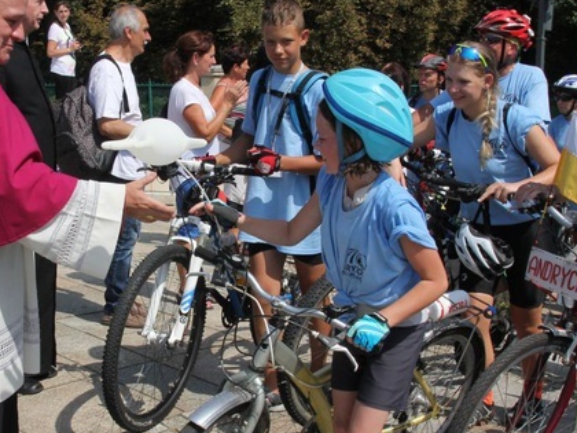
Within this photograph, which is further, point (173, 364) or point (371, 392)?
point (173, 364)

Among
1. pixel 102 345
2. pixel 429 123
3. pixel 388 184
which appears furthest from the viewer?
pixel 102 345

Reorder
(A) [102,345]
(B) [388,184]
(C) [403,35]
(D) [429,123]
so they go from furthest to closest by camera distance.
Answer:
1. (C) [403,35]
2. (A) [102,345]
3. (D) [429,123]
4. (B) [388,184]

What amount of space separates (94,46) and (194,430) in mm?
23675

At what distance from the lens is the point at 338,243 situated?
10.3 ft

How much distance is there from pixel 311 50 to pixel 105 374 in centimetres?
2095

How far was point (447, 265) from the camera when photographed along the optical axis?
15.3ft

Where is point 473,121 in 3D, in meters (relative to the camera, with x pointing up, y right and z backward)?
(0.44, 0.87, -4.23)

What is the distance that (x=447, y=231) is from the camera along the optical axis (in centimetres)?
483

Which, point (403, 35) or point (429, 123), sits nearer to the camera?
point (429, 123)

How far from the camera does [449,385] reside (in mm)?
3969

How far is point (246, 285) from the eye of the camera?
4.03 meters

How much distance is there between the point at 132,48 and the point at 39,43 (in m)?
22.3

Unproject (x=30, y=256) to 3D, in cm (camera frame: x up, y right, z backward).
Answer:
(-13, -85, -294)

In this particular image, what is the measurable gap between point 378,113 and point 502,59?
215cm

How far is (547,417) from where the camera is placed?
3354mm

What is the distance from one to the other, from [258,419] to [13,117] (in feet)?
4.24

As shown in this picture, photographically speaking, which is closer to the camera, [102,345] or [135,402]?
[135,402]

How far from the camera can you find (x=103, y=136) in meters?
5.66

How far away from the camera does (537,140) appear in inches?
160

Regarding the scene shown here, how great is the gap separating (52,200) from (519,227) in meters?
2.37

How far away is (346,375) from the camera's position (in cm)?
313

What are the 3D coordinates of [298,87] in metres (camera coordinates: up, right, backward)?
(0.65, 0.05, -4.54)
